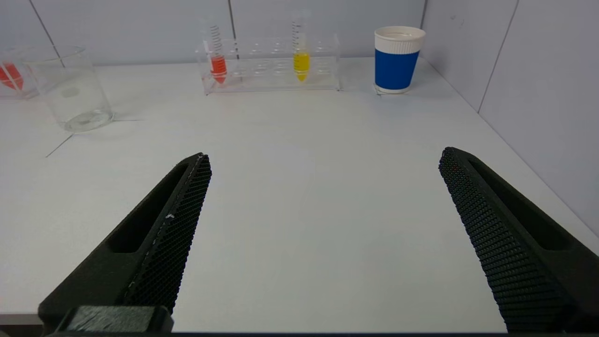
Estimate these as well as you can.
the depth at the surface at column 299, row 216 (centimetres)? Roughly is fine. That's 30 cm.
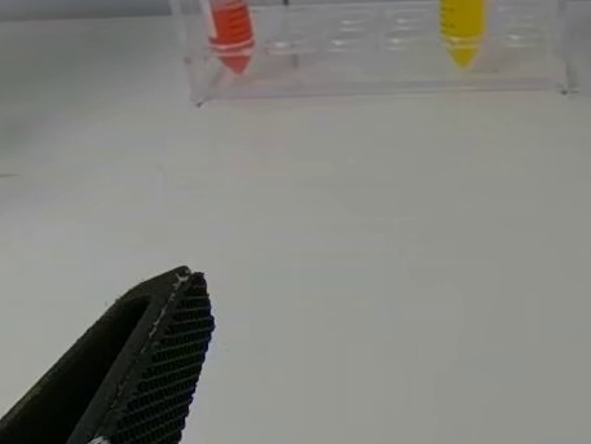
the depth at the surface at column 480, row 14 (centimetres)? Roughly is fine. That's 52 cm.
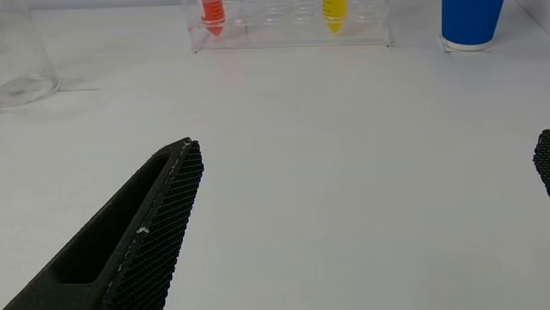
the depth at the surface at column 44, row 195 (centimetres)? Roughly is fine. That's 36 cm.
